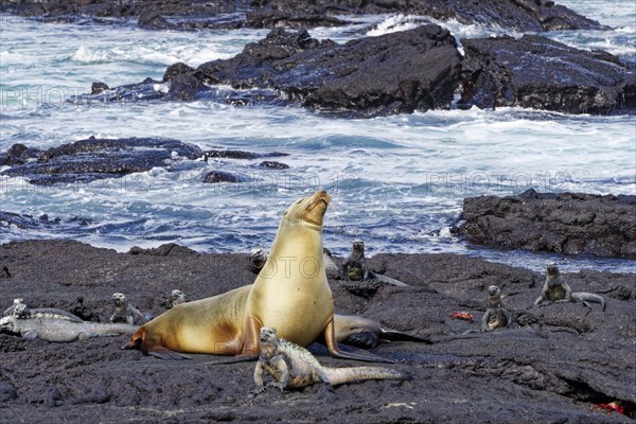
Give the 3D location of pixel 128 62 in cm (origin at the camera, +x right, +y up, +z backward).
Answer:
(-642, 509, -3856)

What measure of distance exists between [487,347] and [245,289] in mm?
1748

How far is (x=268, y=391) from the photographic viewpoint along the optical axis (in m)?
6.81

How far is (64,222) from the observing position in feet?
62.5

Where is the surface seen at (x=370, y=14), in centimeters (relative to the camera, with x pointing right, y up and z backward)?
(217, 816, -4691)

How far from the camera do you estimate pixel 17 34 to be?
44.5 m

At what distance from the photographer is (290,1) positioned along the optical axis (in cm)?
4788

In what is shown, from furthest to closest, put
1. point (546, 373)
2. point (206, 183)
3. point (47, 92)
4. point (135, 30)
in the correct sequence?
point (135, 30), point (47, 92), point (206, 183), point (546, 373)

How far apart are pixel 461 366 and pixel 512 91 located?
2312 centimetres

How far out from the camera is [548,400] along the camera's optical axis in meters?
7.09

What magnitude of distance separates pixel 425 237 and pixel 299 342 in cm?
1072

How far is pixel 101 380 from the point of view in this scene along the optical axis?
23.8 ft

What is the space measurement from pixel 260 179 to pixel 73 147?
4131 mm

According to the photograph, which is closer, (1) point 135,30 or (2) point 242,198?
(2) point 242,198

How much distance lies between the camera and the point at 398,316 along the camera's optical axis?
33.2ft

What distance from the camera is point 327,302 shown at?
25.0ft

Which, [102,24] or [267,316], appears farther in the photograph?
[102,24]

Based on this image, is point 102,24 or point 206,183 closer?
point 206,183

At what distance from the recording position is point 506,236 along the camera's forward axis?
1750 cm

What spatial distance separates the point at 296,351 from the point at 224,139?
64.9 feet

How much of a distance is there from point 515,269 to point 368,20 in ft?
107

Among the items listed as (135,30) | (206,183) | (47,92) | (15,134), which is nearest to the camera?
(206,183)

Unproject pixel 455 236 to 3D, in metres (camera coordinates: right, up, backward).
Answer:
(2.19, -0.40, -18.11)
